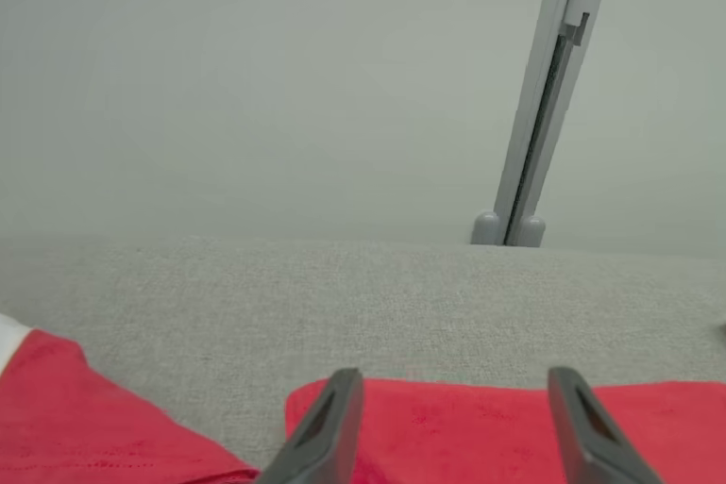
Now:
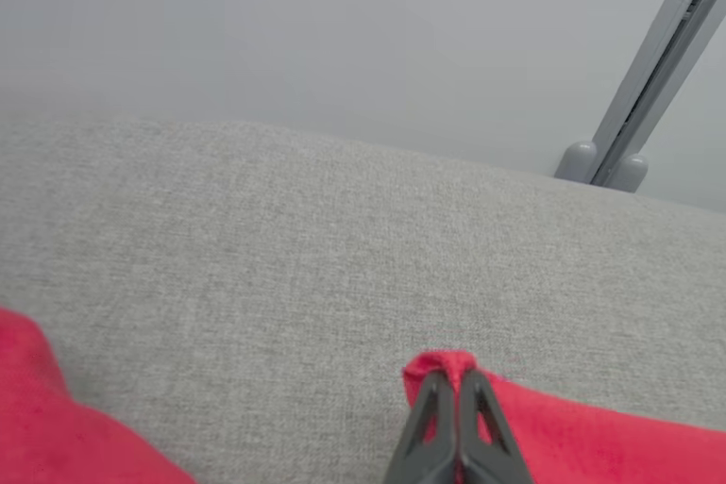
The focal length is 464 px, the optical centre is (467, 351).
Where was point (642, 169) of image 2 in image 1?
[541, 226]
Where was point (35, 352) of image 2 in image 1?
[77, 354]
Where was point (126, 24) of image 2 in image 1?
[113, 176]
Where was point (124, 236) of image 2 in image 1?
[119, 310]
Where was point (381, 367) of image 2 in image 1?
[274, 361]
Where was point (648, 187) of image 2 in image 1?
[552, 240]
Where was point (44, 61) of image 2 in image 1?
[50, 211]
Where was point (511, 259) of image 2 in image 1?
[371, 296]
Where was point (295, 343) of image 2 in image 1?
[221, 354]
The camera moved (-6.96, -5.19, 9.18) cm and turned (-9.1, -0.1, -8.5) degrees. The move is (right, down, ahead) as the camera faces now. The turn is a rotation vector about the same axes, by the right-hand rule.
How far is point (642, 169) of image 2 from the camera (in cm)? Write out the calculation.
In image 1: (541, 226)
Lens distortion: small
Without the rotation = (541, 226) rotated by (9.1, 0.1, 8.5) degrees = (570, 156)
Parallax in x = 570 − 642 = -72 px
Pixels from centre = 570 − 467 = 103 px
Depth = (focal length × move right − pixels from centre × move ahead) ÷ parallax = (464 × (-6.96) − 103 × 9.18) ÷ (-72) = (-3229.44 − 945.54) ÷ (-72) = -4174.98 ÷ (-72) = 58.0 cm
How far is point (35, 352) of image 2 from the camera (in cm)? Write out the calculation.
In image 1: (77, 354)
Lens distortion: too large to triangulate
Depth by eye ≈ 8.9 cm
